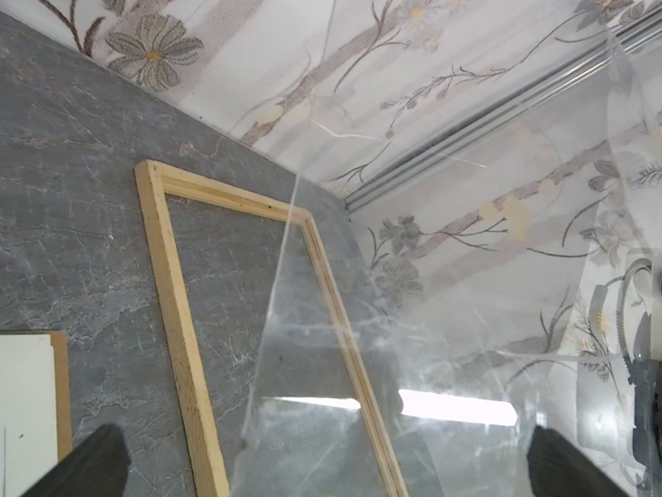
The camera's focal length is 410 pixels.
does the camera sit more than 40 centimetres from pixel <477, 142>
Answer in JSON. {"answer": true}
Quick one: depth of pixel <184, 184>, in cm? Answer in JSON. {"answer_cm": 44.8}
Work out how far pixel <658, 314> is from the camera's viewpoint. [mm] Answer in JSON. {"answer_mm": 298}
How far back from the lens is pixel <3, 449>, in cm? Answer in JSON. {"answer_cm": 23.8}
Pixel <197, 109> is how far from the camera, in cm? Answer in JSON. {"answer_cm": 56.0}
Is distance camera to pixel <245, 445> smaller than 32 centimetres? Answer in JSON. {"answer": false}
